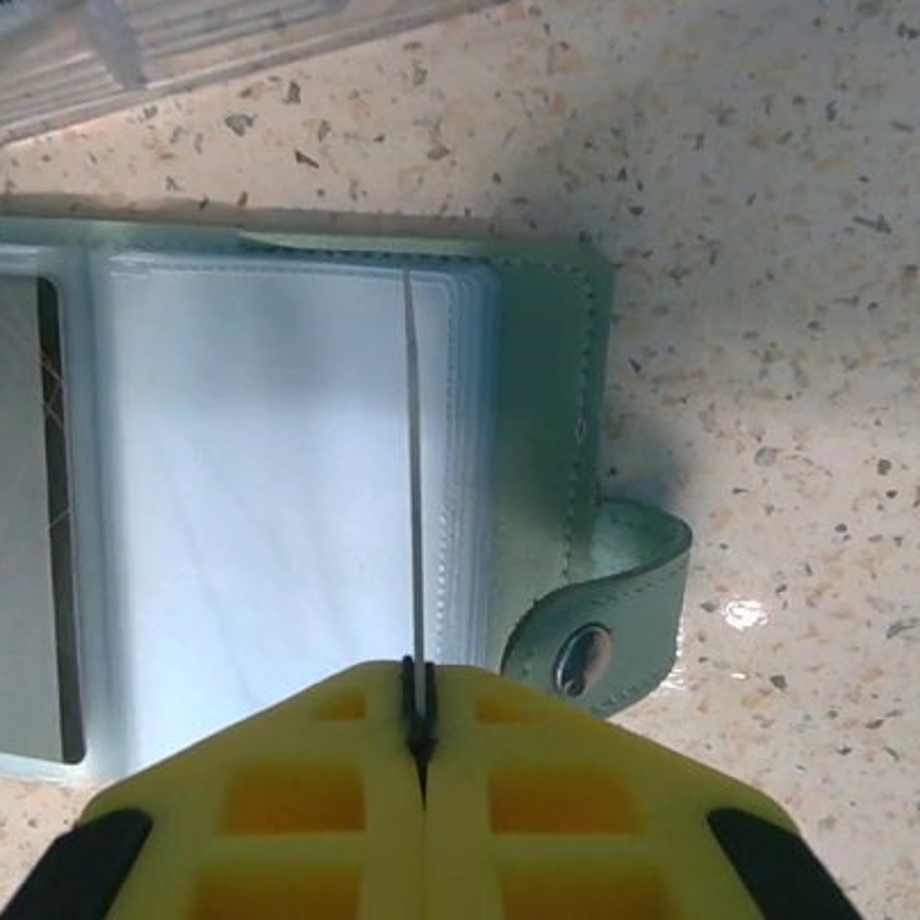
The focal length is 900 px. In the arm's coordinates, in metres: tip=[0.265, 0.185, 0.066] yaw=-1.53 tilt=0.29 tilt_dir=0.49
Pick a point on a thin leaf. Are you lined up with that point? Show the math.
Thin leaf: at (415, 497)
Where the gripper would land: (467, 528)
Error right in the image ≈ -0.009 m
Error up in the image ≈ 0.004 m
Image right, in the arm's axes = (cos(yaw), sin(yaw)) = (cos(-1.53), sin(-1.53)) = (0.041, -0.999)
Image up, in the arm's axes = (-sin(yaw), cos(yaw)) = (0.999, 0.041)
Move = error right · image right + error up · image up = -0.009 · (0.041, -0.999) + 0.004 · (0.999, 0.041) = (0.004, 0.009) m
Target = tip + move = (0.265, 0.185) + (0.004, 0.009) = (0.269, 0.194) m
Length of the move = √(0.004² + 0.009²) = 0.010 m
Lined up (within 0.02 m)? 0.010 < 0.02, so yes
